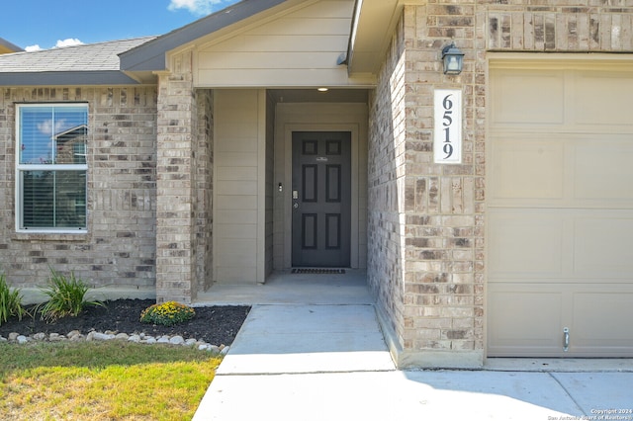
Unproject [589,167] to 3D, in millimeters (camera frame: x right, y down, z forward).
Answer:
(2188, -344, 3889)

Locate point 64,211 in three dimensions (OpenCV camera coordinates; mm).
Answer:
(-3314, 20, 6398)

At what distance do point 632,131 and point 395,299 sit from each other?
234cm

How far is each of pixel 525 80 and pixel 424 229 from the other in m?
1.45

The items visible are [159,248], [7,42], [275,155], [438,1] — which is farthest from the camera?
[7,42]

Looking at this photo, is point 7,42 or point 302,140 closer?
point 302,140

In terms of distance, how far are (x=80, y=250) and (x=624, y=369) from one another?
19.8 ft

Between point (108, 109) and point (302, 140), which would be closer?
point (108, 109)

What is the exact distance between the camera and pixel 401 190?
3.88m

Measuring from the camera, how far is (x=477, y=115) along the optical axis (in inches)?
145

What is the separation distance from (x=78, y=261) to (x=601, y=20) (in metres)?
6.22

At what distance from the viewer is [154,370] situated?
3.77 metres

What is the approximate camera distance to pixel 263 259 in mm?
6922

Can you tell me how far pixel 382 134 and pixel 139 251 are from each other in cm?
344

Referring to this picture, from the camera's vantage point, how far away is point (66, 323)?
5113 millimetres

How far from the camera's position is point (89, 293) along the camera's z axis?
20.3 ft

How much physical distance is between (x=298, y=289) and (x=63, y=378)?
11.1ft

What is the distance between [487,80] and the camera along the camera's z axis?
370 cm

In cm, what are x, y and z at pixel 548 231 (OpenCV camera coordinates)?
(185, 17, 388)

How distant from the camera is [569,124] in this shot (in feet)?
12.7

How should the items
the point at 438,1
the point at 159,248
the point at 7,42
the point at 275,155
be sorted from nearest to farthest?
the point at 438,1 → the point at 159,248 → the point at 275,155 → the point at 7,42

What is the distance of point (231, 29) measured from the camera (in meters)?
5.51

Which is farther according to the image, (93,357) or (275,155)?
(275,155)
